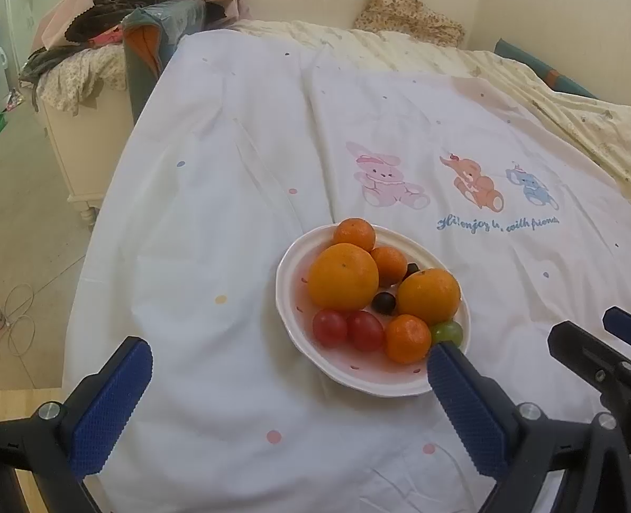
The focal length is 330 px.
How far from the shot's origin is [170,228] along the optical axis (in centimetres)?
29.6

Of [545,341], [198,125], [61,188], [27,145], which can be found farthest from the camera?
[27,145]

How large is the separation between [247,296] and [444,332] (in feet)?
0.583

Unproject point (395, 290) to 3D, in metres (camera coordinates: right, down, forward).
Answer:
(0.083, 0.035, 0.328)

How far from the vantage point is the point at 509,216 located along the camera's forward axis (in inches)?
17.71

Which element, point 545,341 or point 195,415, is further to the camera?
point 545,341

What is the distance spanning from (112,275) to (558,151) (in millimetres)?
995

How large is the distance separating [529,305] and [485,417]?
352 mm

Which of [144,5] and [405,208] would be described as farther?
[144,5]

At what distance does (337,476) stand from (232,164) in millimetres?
366

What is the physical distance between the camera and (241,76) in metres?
0.574

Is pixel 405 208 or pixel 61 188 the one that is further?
pixel 61 188

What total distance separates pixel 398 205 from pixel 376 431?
29.0 centimetres

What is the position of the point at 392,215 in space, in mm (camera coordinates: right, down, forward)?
(100, -52, 409)

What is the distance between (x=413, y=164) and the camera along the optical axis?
1.641ft

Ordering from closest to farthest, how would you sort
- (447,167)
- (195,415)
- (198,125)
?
(195,415) < (198,125) < (447,167)

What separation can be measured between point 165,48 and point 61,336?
2.514 ft

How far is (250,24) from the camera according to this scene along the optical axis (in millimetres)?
848

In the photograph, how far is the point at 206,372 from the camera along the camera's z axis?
224 millimetres

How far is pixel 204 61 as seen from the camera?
1.521ft

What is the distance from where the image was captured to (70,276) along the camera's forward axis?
2.567 feet

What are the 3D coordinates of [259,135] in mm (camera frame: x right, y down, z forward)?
(-82, -184, 465)

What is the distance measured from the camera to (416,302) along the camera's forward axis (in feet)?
0.927
